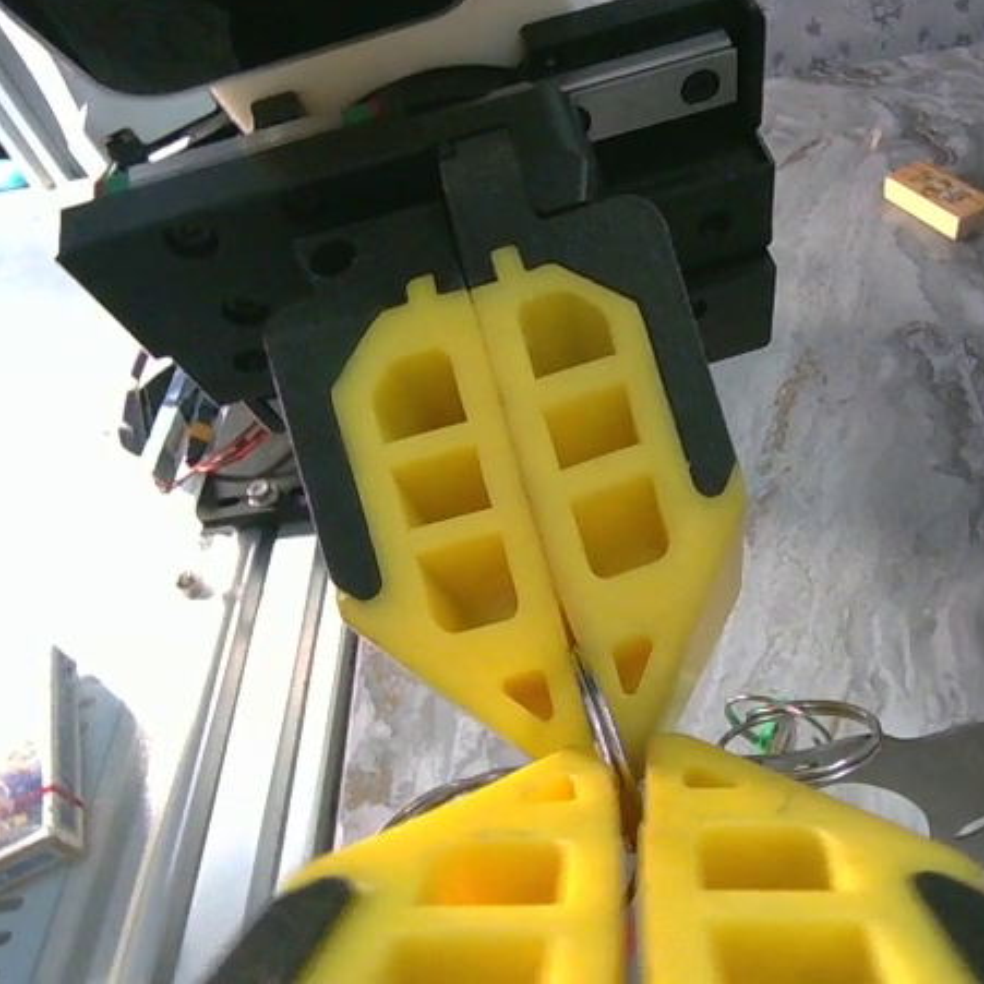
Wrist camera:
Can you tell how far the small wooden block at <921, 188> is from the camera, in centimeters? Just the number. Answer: 48.8
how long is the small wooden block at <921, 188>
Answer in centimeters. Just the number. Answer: 6.3
